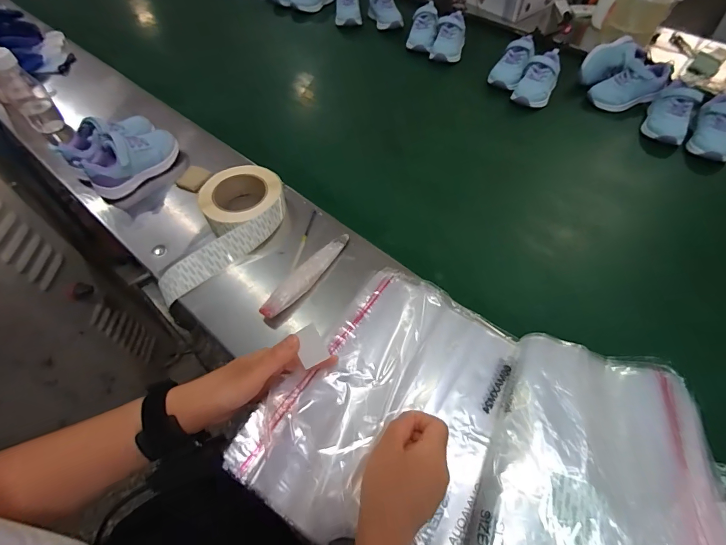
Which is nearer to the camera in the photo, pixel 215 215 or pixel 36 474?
pixel 36 474

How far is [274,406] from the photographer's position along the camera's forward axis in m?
0.375

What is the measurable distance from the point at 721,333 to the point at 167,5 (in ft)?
5.930

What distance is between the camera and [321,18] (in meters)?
1.051

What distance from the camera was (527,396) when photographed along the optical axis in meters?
0.391

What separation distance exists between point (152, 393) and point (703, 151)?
0.932m

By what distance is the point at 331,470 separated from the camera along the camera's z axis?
14.67 inches

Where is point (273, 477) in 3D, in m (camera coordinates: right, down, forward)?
(-0.082, 0.190, 0.355)

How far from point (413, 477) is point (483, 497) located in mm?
94

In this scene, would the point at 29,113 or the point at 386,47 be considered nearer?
the point at 29,113

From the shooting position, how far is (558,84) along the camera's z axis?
0.800m

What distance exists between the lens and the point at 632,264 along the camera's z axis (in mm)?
654

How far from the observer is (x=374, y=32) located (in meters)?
0.988

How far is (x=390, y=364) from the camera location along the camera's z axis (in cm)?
43.0

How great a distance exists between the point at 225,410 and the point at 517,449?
0.282m

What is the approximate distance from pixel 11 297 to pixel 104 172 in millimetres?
314

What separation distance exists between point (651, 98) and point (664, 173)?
18.7 cm

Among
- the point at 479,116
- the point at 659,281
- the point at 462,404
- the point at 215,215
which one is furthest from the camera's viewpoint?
the point at 479,116

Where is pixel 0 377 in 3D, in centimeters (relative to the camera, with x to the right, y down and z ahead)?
(-66.5, 19.3, 71.1)

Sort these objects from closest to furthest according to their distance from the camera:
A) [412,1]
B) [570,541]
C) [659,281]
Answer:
[570,541] → [659,281] → [412,1]

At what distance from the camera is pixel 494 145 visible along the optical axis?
0.704m

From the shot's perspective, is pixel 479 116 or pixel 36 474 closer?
pixel 36 474

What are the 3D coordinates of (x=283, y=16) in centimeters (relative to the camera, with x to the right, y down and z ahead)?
(-22.6, -73.6, 105.6)
